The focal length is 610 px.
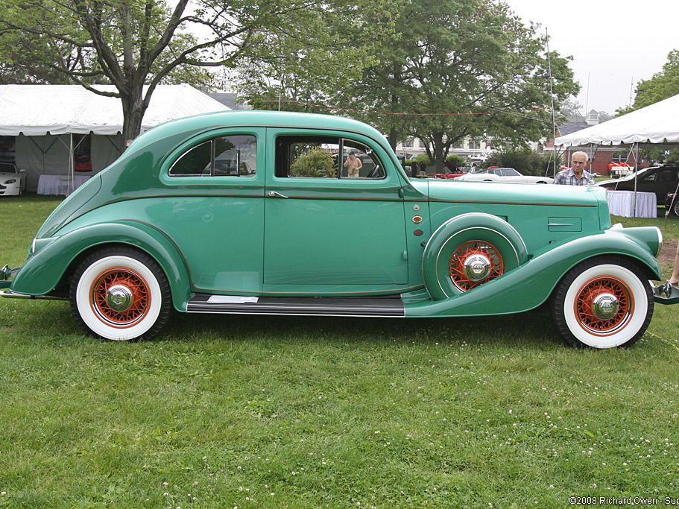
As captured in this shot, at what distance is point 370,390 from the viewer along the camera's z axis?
4.34 metres

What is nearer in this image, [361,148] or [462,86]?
[361,148]

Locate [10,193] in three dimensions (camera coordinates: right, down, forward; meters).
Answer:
(-11.41, -2.12, 21.19)

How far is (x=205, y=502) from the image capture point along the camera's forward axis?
2.97 meters

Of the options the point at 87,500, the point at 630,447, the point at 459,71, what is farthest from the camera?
the point at 459,71

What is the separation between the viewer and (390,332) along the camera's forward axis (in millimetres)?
5742

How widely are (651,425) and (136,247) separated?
4.08m

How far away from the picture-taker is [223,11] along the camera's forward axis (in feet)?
49.1

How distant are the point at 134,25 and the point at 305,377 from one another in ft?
44.5

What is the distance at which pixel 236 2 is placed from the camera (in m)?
14.2

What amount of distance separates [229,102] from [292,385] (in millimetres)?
67110

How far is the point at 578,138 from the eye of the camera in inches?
802

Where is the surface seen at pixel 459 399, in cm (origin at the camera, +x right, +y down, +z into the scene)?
(83, 100, 420)

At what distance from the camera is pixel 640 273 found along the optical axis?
518 cm

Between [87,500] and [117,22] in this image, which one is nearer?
[87,500]

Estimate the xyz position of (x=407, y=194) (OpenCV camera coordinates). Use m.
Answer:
(0.61, -0.54, 5.44)

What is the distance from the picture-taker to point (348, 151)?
548cm

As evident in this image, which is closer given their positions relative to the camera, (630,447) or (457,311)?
(630,447)

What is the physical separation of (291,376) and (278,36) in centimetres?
1262

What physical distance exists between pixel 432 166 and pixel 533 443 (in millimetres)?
35208

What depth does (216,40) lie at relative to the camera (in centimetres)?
1569

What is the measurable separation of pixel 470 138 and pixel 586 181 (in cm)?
2939

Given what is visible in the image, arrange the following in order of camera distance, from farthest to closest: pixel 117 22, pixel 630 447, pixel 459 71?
1. pixel 459 71
2. pixel 117 22
3. pixel 630 447
